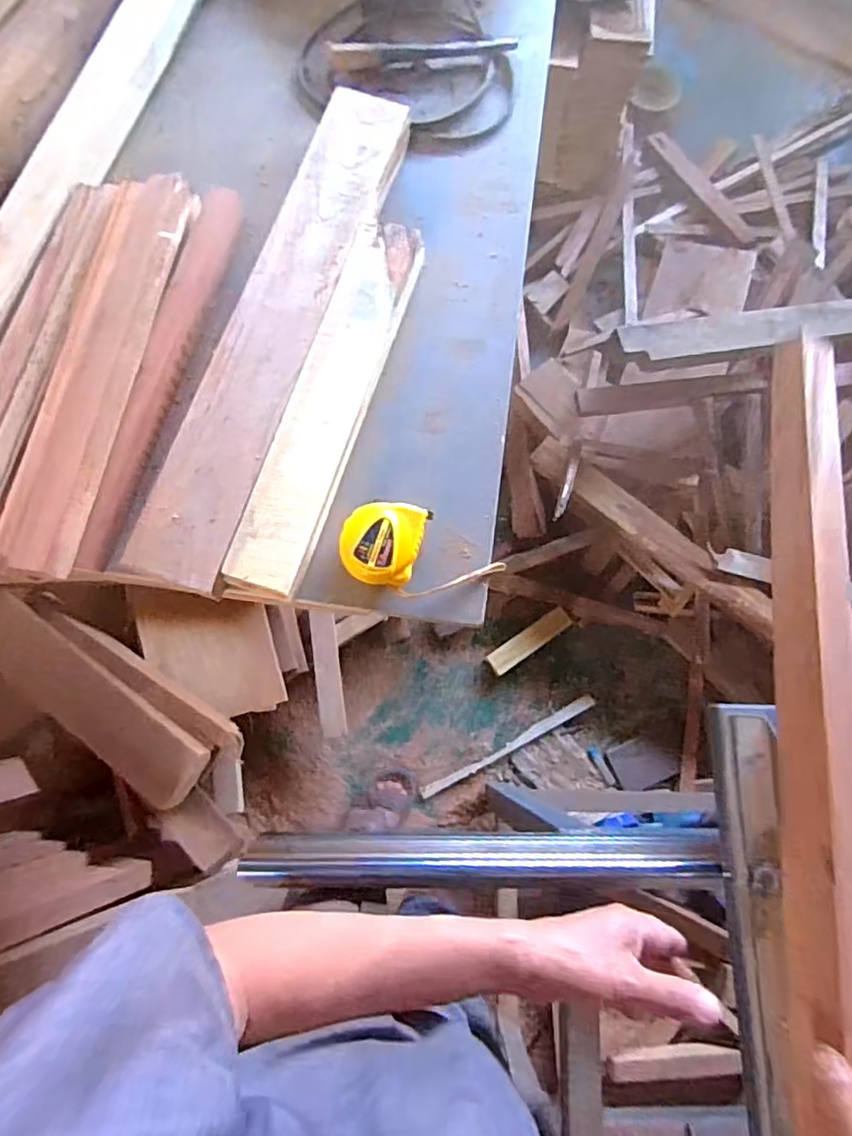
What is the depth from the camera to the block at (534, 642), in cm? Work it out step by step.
Opposite edges: (490, 669), (568, 613)
Real size parallel to the image plane ≈ 22.0 cm
Size in the image = √((568 - 490)² + (669 - 613)²) = 96 px
Focal length ≈ 600 px
Distance from the camera = focal length × real size / size in the image = 600 × 22.0 / 96 = 137.5 cm
